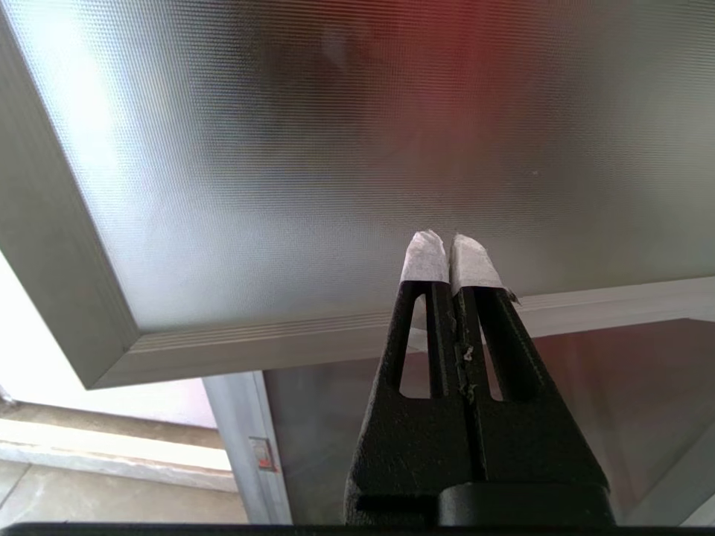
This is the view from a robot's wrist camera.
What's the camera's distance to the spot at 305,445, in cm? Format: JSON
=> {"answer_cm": 64.2}
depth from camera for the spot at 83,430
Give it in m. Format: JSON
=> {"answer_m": 1.138}
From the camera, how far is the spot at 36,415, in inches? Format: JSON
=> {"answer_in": 45.3}
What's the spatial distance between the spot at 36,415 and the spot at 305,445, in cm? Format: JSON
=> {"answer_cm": 83.1}
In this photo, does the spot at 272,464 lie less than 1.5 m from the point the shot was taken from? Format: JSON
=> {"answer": true}
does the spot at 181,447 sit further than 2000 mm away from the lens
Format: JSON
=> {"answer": false}
